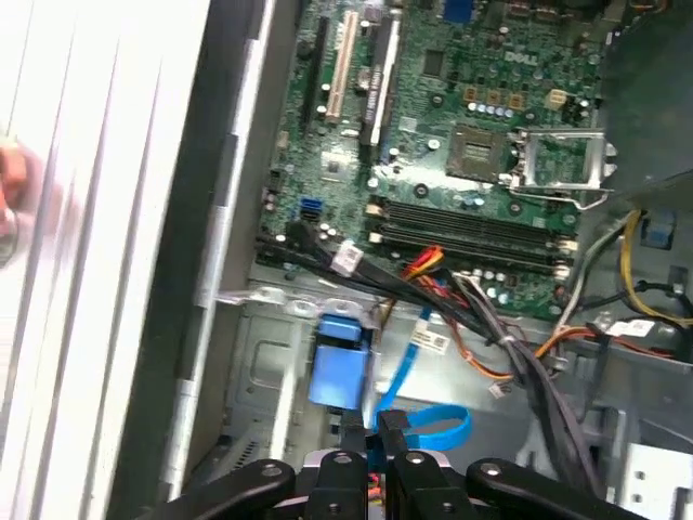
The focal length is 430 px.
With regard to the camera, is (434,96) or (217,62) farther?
(434,96)

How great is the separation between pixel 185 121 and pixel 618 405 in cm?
27.8

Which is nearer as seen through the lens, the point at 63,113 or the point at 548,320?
the point at 548,320

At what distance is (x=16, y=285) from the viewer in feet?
1.18

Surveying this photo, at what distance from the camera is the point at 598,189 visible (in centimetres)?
31.2

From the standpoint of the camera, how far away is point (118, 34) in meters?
0.37

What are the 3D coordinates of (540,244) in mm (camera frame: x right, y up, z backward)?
(151, 16, -329)

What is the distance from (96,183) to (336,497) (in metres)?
0.36

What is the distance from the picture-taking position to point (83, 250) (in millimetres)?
361

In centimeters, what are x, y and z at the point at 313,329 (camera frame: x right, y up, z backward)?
(-1.4, -3.1, -20.2)

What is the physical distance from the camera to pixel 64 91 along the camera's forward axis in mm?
365

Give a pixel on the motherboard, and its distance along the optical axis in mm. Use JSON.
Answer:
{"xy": [476, 130], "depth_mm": 341}

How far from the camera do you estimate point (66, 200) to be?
1.190 ft

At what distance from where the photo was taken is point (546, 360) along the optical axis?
311mm

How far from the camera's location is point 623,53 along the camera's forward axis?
1.078 ft

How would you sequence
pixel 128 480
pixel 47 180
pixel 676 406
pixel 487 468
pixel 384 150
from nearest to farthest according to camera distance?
1. pixel 487 468
2. pixel 128 480
3. pixel 676 406
4. pixel 384 150
5. pixel 47 180

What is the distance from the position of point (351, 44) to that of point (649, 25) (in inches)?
8.43

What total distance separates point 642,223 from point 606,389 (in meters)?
0.16
